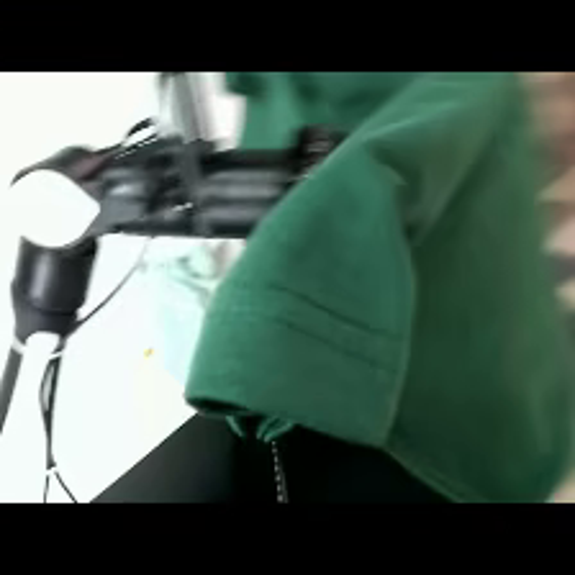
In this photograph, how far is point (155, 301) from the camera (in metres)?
0.831

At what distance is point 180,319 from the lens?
794mm

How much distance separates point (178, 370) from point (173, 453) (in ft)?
2.270

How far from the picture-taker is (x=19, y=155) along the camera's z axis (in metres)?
1.051

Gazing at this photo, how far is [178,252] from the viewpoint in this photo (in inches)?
33.38

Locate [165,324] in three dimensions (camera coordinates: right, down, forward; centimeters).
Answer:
(-11.7, 0.7, 81.6)

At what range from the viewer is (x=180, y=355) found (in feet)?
2.619

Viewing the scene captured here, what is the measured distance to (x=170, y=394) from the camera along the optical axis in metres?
0.866

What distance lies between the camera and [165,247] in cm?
86.1

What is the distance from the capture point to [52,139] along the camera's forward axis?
1056 mm

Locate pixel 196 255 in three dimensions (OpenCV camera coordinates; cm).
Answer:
(-7.6, -9.1, 83.8)

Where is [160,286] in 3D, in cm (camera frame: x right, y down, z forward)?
(-12.5, -4.7, 82.4)

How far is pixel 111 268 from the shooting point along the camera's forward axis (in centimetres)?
95.7
